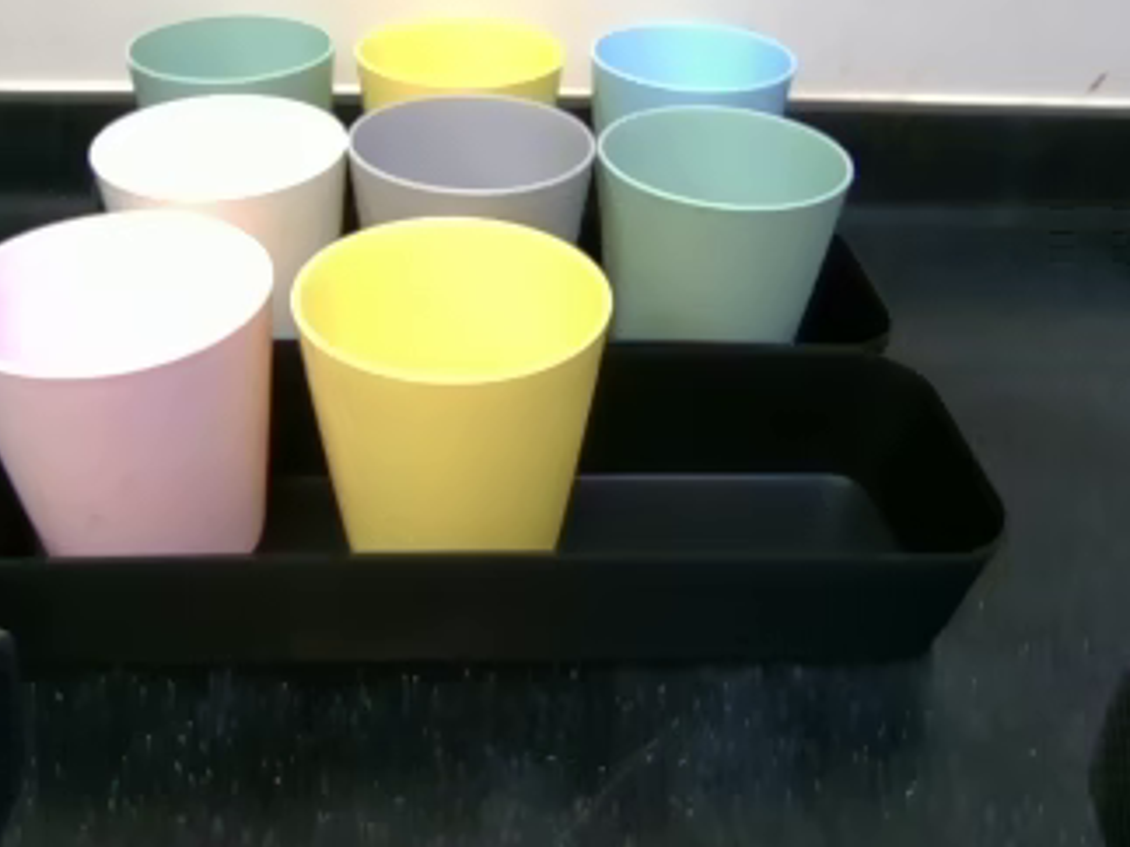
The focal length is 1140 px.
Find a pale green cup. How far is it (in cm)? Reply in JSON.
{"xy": [690, 162], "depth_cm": 36.6}
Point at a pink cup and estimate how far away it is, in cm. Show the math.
Location: (99, 313)
Endpoints: (104, 215), (104, 554)
Size in the image = 554 - 215 = 339 px
True size: about 8.6 cm
Depth = focal length * true size / size in the image = 1140 * 8.6 / 339 = 28.9 cm
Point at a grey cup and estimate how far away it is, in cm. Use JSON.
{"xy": [481, 155], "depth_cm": 37.6}
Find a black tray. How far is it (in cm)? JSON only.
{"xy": [785, 523], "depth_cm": 32.8}
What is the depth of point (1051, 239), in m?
0.481
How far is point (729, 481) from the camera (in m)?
0.338
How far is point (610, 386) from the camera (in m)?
0.322
